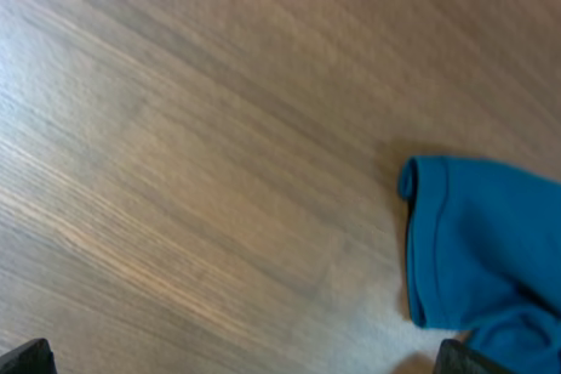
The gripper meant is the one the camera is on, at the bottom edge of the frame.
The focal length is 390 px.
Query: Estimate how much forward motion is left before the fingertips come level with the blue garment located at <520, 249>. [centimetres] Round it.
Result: approx. 18 centimetres
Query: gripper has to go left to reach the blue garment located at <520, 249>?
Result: no
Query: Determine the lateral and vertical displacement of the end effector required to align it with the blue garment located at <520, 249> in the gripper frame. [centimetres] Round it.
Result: 20 centimetres to the right, 8 centimetres down
